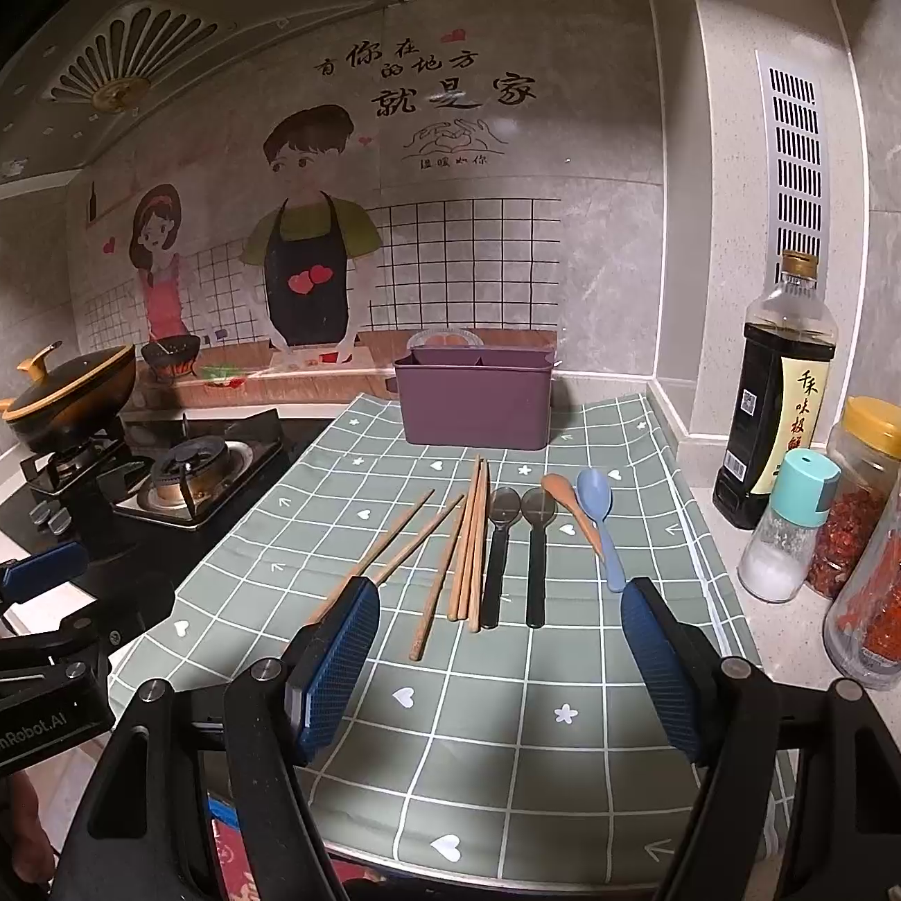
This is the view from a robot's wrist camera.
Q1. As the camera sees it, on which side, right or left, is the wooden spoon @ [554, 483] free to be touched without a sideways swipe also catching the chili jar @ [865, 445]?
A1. left

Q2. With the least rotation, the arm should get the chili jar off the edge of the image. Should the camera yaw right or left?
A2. left

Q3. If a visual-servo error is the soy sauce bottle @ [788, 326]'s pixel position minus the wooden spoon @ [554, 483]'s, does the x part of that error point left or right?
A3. right

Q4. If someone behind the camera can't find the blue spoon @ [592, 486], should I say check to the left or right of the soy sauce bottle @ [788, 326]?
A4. left

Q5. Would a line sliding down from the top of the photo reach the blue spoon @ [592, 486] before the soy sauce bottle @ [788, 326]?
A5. no

